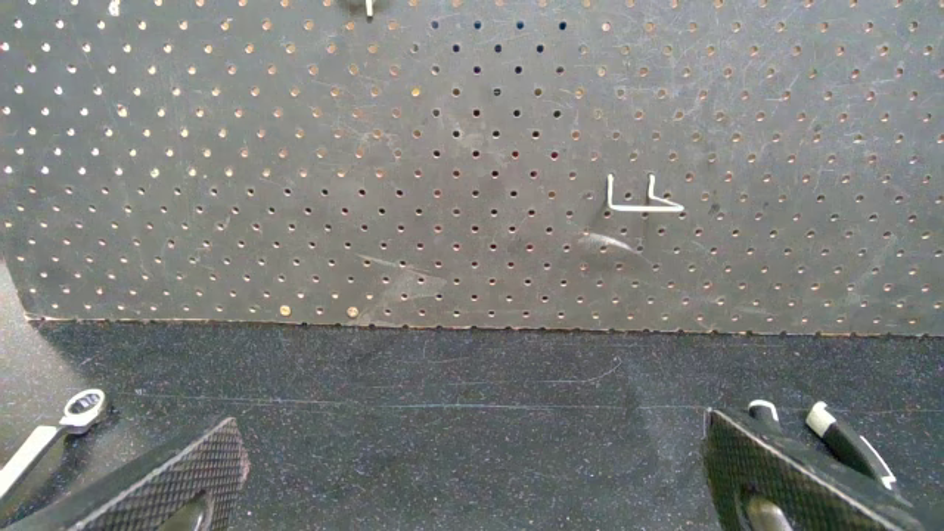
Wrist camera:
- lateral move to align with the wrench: Left by 24.6 centimetres.
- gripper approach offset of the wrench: 14.1 centimetres.
